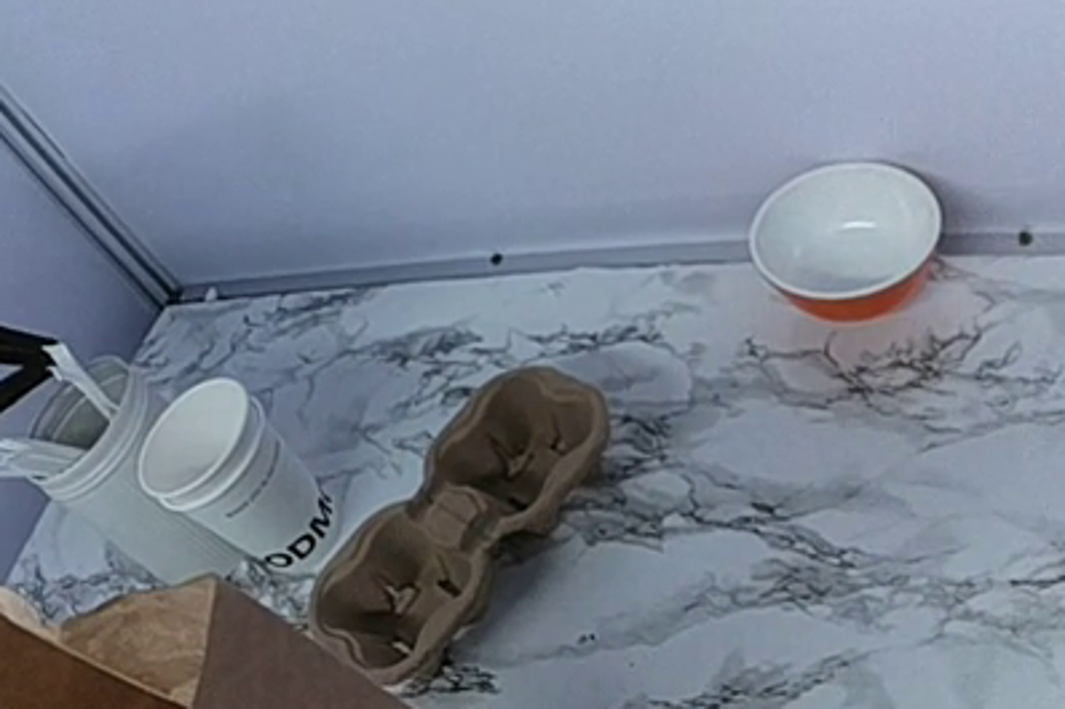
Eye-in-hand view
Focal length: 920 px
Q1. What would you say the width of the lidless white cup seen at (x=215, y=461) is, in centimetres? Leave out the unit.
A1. 7.5

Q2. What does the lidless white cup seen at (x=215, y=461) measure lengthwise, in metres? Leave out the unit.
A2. 0.134

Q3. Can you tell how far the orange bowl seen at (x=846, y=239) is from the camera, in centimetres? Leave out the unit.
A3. 54.5

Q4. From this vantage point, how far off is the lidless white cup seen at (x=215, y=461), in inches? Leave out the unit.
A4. 21.6

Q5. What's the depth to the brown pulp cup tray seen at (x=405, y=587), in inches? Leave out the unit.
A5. 21.8

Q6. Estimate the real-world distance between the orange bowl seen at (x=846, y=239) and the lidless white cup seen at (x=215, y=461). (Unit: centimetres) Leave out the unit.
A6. 41.7

